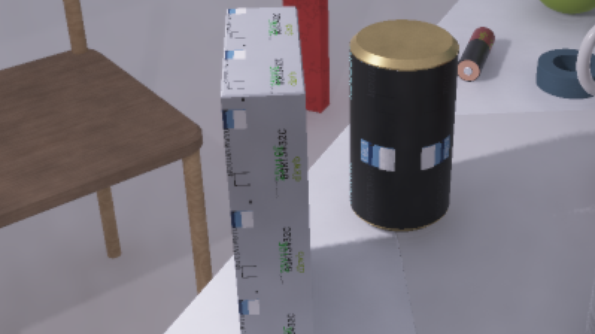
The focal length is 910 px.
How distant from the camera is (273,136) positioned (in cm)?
40.8

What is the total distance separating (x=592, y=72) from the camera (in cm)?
72.5

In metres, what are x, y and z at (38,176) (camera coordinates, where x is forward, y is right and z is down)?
(1.318, -0.364, 0.013)

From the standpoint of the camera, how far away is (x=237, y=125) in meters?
0.404

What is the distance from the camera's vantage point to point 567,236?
0.572m

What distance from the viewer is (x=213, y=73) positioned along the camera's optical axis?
2606 millimetres

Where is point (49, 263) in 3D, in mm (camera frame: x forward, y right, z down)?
(1900, -499, 194)

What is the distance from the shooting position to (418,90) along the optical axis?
1.719 ft

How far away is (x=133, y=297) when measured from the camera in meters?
1.799

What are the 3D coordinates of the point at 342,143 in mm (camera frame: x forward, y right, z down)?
(680, 34, -17)

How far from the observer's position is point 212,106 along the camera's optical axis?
2.441m

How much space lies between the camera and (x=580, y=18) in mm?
864
